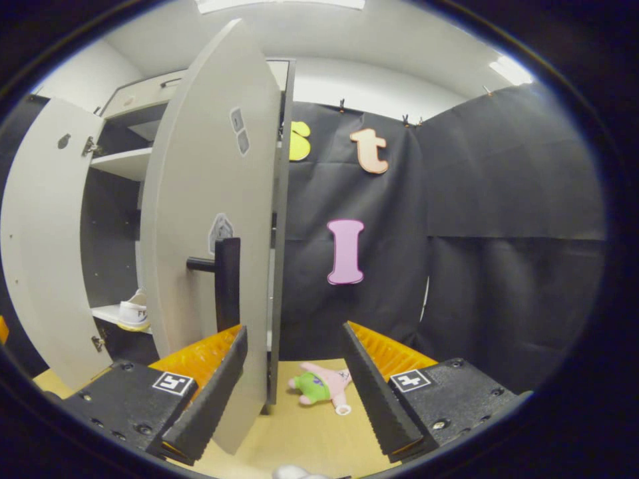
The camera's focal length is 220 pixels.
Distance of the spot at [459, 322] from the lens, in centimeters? Around 72.8cm
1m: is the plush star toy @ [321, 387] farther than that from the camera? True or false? False
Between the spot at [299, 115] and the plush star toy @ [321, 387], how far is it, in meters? Around 1.273m
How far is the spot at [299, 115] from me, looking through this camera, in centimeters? Around 88.3cm
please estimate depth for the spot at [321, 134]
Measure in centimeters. Around 90.5cm
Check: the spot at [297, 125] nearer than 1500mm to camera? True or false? True
